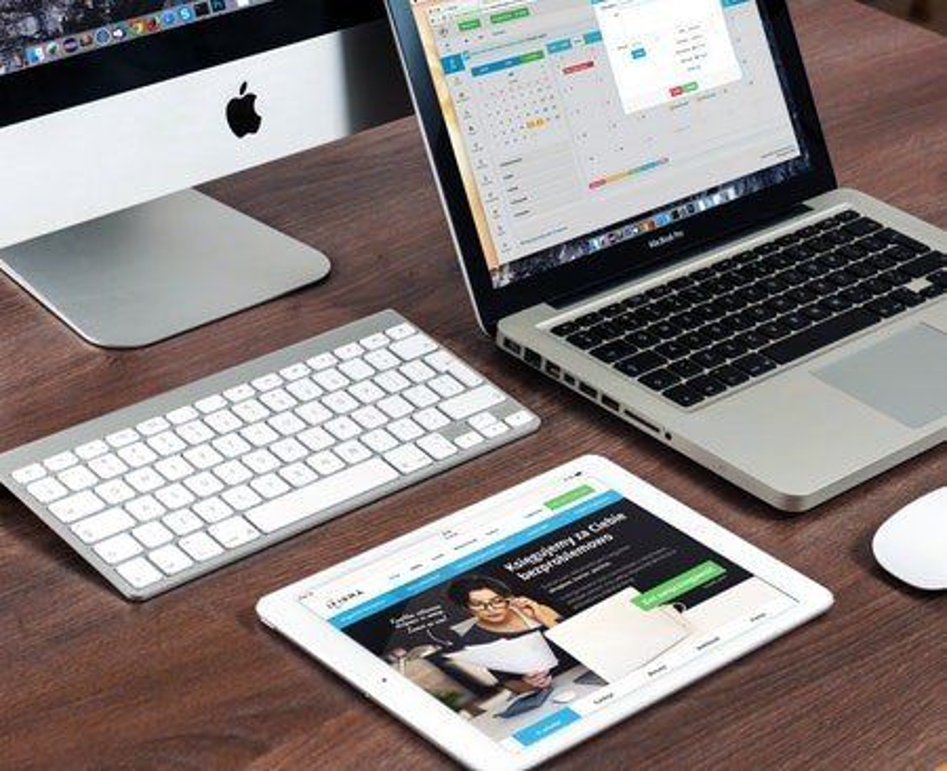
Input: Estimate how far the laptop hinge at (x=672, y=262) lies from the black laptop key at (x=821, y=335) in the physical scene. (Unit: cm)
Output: About 16.1 cm
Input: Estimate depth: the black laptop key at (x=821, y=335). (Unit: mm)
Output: About 2143 mm
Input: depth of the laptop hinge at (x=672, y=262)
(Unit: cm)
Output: About 225.0 cm
